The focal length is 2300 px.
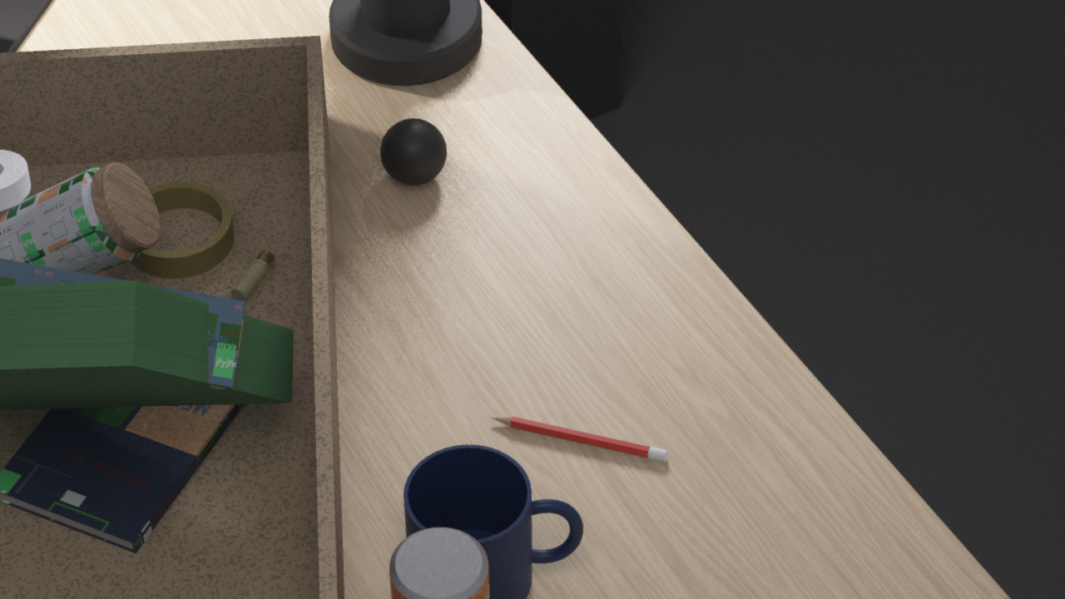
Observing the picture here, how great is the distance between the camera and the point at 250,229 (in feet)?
6.30

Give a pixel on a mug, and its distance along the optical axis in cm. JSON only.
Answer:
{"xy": [486, 508], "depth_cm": 167.7}

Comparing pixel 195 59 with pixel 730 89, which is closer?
pixel 195 59

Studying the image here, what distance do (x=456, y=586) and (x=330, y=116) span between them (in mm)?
632

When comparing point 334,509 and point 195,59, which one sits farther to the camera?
point 195,59

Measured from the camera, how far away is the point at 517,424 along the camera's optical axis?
176.4cm

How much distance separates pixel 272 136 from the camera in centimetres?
197.4

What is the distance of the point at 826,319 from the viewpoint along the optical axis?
2.95m

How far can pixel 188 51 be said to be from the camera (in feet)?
6.23

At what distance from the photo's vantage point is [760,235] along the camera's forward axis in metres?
3.06

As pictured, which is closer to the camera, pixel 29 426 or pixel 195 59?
pixel 29 426

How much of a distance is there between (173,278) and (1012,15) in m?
1.85

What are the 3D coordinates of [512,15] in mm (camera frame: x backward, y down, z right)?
(-3013, -372, -26)

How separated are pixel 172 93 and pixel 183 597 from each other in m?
0.48

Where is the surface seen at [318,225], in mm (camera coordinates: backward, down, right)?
(-1755, -56, -163)

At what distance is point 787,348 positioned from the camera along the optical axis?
6.001ft

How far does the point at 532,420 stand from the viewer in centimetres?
177.6

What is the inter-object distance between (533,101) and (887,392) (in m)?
0.98
